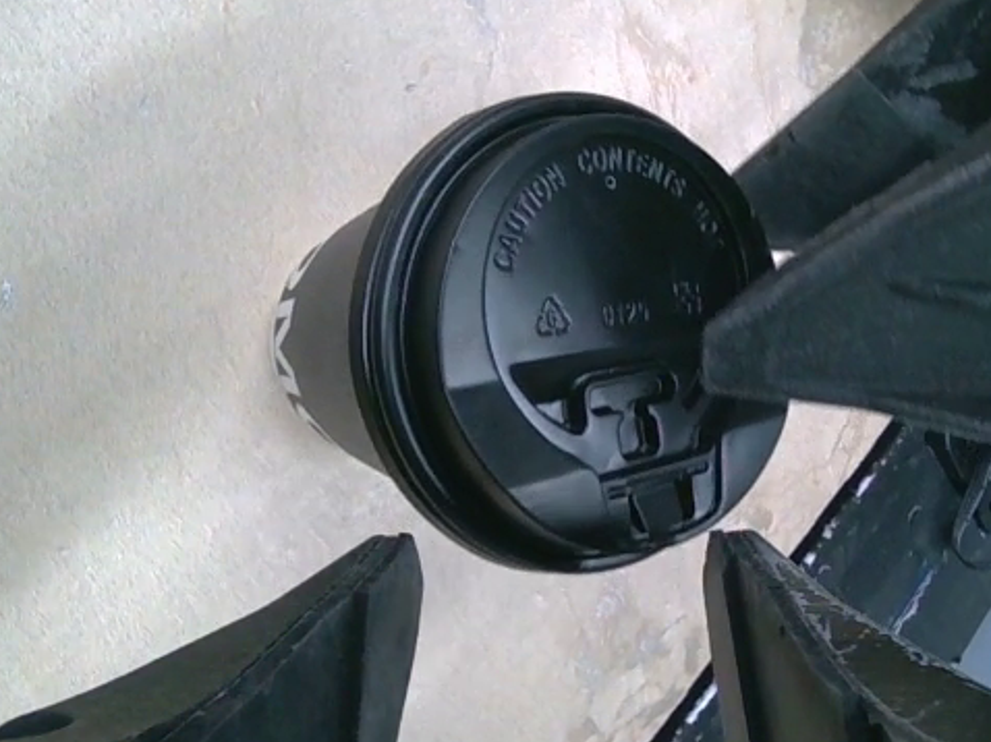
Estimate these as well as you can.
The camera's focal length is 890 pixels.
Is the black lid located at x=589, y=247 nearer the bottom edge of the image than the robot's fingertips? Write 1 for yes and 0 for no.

0.

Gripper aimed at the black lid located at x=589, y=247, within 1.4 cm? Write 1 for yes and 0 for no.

0

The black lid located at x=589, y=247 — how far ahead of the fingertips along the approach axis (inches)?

Approximately 1.6 in.

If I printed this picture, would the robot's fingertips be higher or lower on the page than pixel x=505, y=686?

Higher.

